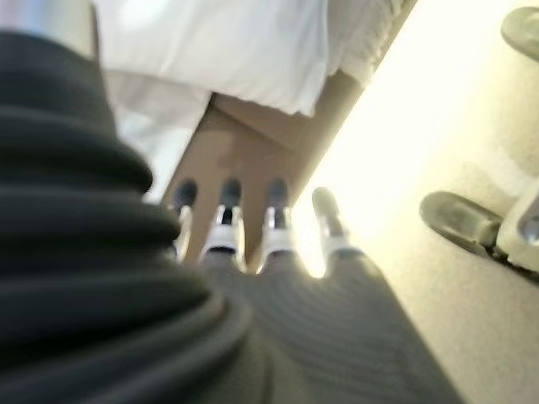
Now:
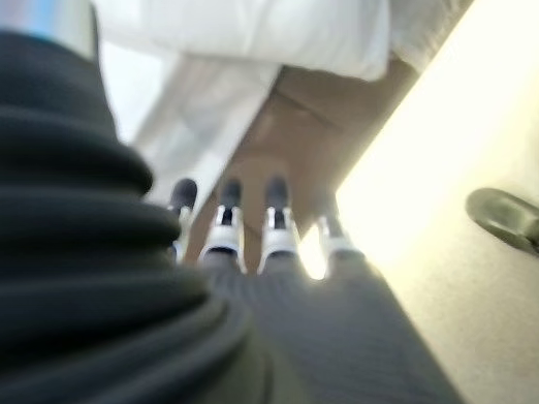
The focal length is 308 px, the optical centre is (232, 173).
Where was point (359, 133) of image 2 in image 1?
[307, 151]
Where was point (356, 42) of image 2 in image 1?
[293, 59]
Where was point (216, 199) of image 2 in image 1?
hidden
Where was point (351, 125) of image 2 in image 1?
[298, 143]
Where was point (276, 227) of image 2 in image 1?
on the gripper
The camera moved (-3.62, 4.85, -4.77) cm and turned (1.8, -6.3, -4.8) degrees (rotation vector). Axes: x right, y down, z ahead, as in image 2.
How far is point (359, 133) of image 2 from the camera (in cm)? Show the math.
Match in image 1: (307, 151)
Lens distortion: small
Corrected for the turn = (307, 151) rotated by (-1.8, 6.3, 4.8) degrees = (345, 168)
Disparity in y = 168 - 133 = 35 px
Pixels from centre = 168 - 173 = -5 px
Depth = (focal length * move down - pixels from centre * move ahead) / disparity = (308 * 4.85 - (-5) * (-4.77)) / 35 = (1493.8 - 23.85) / 35 = 1469.95 / 35 = 42.0 cm
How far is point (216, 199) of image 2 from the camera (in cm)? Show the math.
Match in image 1: hidden, so can't triangulate
Depth by eye: about 50.6 cm
